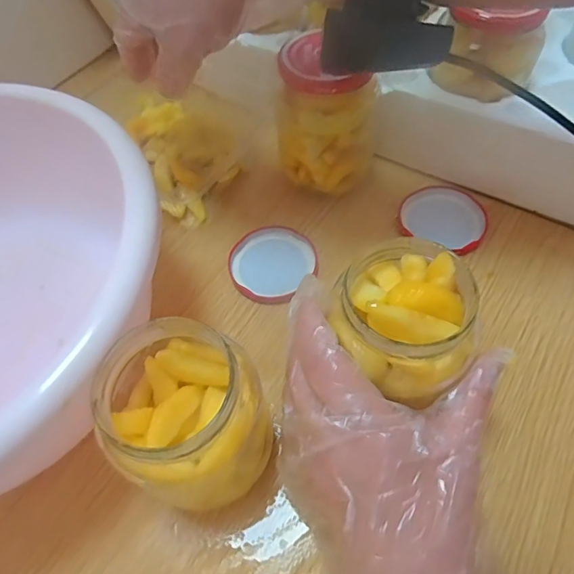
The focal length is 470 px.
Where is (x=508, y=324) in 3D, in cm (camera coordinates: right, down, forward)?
(16.3, 2.8, 34.6)

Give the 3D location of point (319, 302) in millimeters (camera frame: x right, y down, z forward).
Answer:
(18, 8, 253)

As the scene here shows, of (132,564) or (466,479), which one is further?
(132,564)

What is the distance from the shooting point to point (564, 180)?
0.380 m

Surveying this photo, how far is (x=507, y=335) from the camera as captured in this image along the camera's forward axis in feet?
1.112

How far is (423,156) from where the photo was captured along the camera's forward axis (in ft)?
1.404

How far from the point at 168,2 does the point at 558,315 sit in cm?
33.5

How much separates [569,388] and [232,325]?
239 mm

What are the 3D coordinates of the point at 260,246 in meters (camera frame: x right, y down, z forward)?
(-0.022, -0.033, 0.390)

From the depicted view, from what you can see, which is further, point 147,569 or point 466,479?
point 147,569

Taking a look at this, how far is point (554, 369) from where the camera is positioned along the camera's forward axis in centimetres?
32.4

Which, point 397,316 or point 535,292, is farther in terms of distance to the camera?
point 535,292

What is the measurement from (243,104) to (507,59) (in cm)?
23.6

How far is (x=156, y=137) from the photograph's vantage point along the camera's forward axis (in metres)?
0.436

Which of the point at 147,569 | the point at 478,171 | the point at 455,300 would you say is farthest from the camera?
the point at 478,171

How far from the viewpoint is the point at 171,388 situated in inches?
10.35

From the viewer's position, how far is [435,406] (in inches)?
9.47

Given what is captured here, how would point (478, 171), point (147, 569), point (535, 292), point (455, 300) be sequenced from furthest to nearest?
point (478, 171)
point (535, 292)
point (147, 569)
point (455, 300)

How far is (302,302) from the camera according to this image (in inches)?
10.07

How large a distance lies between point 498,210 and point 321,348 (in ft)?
0.840

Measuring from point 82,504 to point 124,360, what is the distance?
13.6cm

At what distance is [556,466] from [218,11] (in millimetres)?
338

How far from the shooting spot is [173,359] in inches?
10.12
